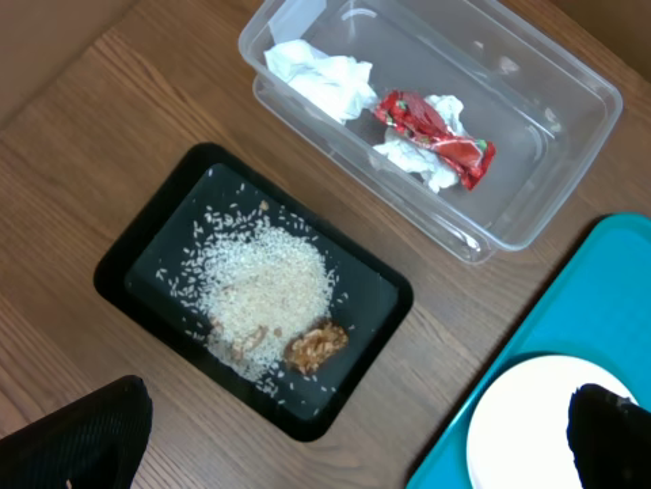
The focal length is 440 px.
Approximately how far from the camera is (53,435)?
0.071 meters

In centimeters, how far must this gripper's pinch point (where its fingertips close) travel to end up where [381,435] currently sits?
38.6

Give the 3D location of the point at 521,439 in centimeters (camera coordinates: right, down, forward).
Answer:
(20.2, 20.0, 43.4)

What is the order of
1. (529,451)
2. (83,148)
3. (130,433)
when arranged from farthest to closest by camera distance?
(83,148) → (529,451) → (130,433)

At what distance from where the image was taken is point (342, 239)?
1.526ft

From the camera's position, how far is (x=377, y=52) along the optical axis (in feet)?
1.626

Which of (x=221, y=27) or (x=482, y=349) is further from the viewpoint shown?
(x=221, y=27)

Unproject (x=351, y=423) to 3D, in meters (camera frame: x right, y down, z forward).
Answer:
(0.028, 0.181, 0.446)

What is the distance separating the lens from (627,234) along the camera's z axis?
1.500 ft

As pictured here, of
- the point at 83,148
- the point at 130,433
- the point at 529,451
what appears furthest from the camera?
the point at 83,148

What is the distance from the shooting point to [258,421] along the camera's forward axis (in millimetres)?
449

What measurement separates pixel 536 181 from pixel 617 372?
0.221 meters

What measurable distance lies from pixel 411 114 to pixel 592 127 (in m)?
0.169

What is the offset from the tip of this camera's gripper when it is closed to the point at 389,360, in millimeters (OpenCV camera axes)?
(60, 86, 357)

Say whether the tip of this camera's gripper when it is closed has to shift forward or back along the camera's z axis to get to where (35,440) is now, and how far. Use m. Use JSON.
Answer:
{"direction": "back", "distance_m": 0.026}

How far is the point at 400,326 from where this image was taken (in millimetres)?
456

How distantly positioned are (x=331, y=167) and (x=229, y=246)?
13.7 cm

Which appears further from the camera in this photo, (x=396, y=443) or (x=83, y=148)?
(x=83, y=148)

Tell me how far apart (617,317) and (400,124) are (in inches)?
12.24

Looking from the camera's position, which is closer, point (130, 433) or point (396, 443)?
point (130, 433)

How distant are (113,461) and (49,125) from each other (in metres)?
0.516

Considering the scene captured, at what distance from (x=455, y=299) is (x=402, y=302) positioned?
0.057m

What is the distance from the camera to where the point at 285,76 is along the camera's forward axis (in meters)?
0.453

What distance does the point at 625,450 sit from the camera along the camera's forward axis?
0.072m

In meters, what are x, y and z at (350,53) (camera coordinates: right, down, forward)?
(0.029, -0.215, 0.497)

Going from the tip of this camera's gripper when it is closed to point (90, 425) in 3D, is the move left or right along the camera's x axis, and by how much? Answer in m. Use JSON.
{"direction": "left", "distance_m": 0.047}

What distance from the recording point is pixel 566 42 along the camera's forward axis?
49.2 cm
